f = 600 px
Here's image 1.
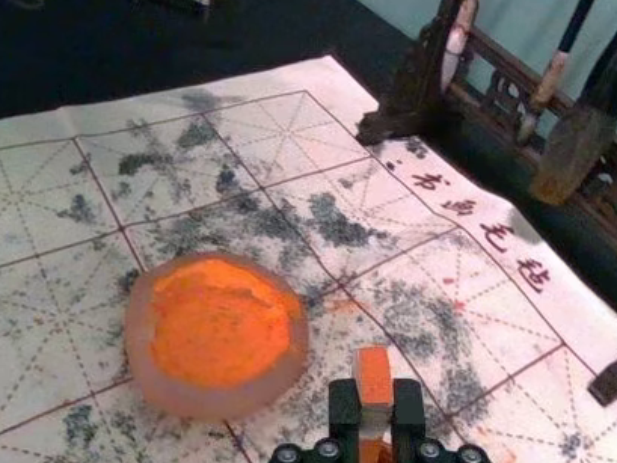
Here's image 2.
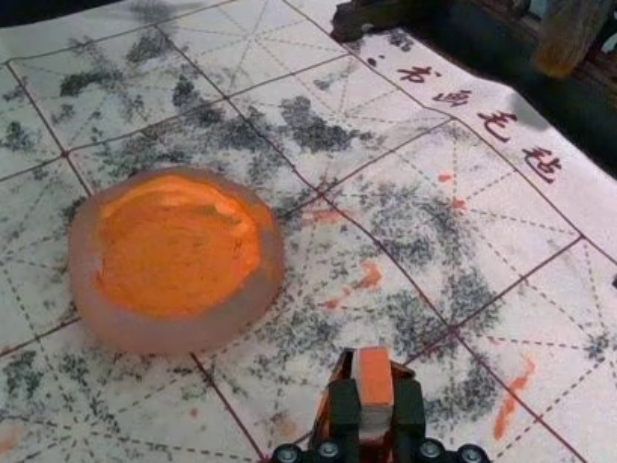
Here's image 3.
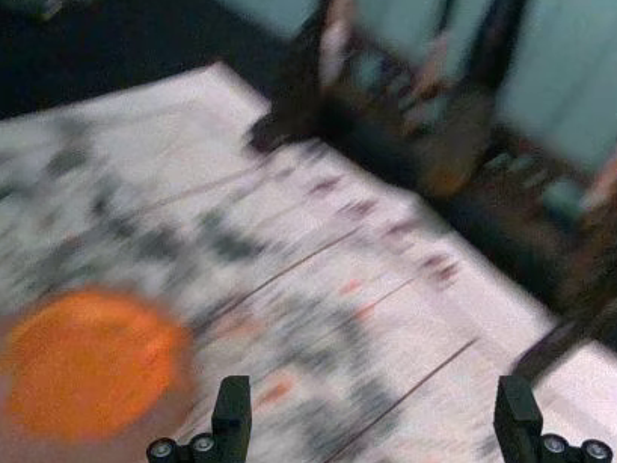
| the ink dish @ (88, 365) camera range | 28.3 centimeters |
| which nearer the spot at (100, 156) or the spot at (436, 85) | the spot at (436, 85) |
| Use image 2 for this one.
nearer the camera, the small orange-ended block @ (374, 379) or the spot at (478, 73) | the small orange-ended block @ (374, 379) |
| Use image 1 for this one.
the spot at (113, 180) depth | 40.5 centimeters |
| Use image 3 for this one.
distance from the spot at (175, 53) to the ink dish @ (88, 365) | 35.4 centimeters |
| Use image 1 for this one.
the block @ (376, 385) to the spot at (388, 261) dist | 22.7 centimeters |
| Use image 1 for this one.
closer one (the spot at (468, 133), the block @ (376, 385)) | the block @ (376, 385) |
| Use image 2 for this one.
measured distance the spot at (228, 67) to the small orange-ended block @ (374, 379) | 28.5 centimeters |
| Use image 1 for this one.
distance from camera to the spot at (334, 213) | 40.9 centimeters |
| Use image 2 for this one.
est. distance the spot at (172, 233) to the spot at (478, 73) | 23.0 centimeters |
